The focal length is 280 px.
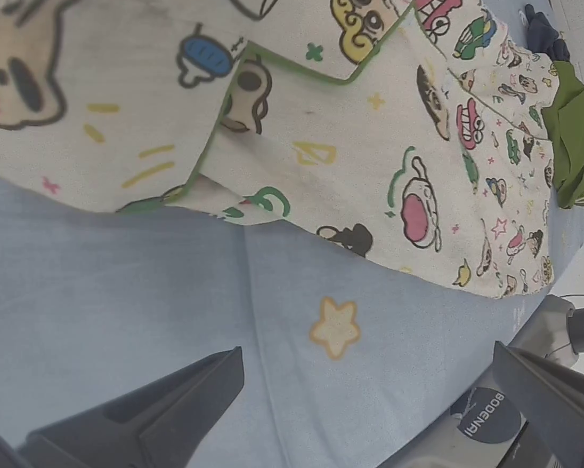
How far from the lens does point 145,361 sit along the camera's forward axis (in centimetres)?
11.4

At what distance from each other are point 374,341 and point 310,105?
0.145m

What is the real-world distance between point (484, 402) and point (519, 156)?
0.985 feet

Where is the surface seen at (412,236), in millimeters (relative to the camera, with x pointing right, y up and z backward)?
(66, -2, -144)

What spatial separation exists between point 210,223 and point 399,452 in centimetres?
25.3

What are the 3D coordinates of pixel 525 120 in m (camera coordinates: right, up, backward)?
(0.325, 0.164, -0.283)

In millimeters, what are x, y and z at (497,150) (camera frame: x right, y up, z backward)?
(220, 92, -238)

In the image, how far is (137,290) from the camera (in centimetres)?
11.2

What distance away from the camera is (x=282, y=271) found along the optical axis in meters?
0.141

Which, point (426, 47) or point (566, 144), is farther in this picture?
point (566, 144)

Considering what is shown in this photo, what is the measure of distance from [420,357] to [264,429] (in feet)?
0.419

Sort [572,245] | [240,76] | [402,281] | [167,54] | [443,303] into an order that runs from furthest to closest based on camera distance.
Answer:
[572,245]
[443,303]
[402,281]
[240,76]
[167,54]

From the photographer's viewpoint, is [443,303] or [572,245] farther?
[572,245]

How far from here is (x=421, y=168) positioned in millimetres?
131

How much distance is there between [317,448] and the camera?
153 mm

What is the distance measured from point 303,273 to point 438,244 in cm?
8.6

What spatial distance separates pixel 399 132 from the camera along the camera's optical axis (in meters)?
0.119

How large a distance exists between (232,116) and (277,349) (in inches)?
4.34

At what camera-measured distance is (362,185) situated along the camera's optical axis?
0.403 ft

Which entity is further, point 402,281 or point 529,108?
point 529,108

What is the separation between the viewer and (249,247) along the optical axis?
0.133 metres

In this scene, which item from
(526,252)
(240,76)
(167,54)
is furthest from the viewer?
(526,252)

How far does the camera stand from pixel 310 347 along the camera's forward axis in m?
0.149
